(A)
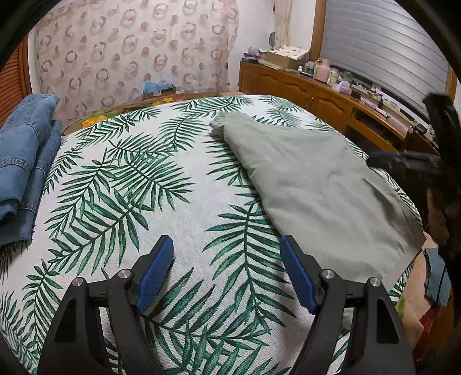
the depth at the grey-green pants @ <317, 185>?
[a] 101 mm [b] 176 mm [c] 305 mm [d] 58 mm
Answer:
[b] 176 mm
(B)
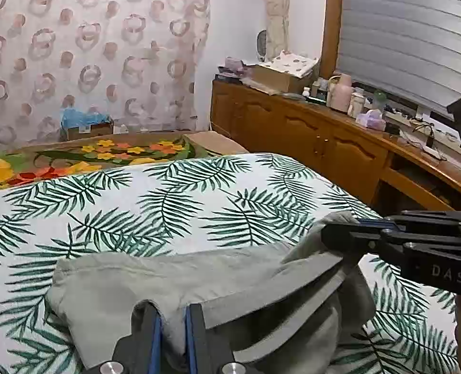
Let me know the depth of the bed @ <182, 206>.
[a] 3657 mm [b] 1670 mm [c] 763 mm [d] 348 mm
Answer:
[d] 348 mm
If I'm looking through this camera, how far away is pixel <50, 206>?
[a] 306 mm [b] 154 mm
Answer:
[a] 306 mm
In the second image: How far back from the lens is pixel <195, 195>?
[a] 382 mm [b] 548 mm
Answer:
[a] 382 mm
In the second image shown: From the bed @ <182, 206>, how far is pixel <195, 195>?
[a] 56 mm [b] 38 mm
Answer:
[b] 38 mm
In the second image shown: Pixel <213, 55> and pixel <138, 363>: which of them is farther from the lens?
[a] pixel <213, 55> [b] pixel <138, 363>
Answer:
[a] pixel <213, 55>
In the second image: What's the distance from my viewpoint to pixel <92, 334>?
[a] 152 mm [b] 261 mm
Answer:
[a] 152 mm
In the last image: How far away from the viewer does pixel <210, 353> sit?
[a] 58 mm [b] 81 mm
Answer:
[b] 81 mm
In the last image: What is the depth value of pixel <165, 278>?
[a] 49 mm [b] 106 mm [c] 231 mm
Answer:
[c] 231 mm
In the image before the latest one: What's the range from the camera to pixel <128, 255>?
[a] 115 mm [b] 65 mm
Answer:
[a] 115 mm
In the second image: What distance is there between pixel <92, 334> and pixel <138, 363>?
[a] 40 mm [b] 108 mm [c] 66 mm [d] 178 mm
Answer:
[b] 108 mm
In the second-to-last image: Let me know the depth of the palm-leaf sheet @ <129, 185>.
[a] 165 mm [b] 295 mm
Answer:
[a] 165 mm
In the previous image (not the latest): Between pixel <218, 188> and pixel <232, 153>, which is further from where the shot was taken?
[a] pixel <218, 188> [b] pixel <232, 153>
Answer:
[b] pixel <232, 153>
